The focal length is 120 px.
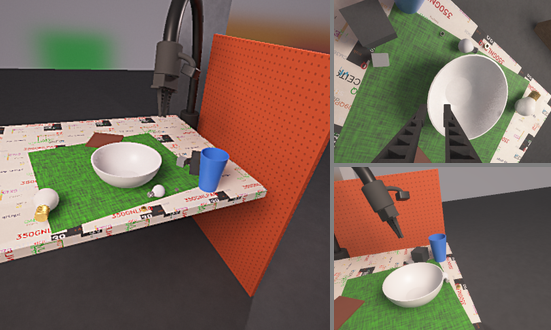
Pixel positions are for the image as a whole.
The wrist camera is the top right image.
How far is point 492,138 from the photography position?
1.228 feet

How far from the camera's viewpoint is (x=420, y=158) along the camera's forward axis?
30.9cm

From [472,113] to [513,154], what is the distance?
0.267 metres

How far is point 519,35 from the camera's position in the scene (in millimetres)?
1063

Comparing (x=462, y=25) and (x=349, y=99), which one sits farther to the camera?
(x=462, y=25)

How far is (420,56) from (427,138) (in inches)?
8.01

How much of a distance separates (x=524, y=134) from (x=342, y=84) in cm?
54.5

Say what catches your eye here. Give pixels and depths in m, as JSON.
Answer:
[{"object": "nut", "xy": [443, 33], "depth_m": 0.265}, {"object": "bulb", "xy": [467, 46], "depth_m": 0.259}, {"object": "block", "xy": [380, 59], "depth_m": 0.223}, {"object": "bowl", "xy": [468, 94], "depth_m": 0.314}]

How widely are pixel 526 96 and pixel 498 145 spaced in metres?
0.184

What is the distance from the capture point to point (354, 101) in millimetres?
247

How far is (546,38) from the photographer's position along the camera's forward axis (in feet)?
3.570

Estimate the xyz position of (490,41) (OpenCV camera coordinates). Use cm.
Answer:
(12.5, -10.2, 30.8)

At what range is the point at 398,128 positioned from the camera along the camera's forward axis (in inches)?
11.14

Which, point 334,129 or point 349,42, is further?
point 334,129

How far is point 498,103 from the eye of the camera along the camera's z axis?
0.286 m

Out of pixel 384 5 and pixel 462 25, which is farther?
pixel 462 25

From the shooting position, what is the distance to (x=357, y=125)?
0.257m

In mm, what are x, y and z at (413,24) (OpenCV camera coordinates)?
(-59, -118, 250)
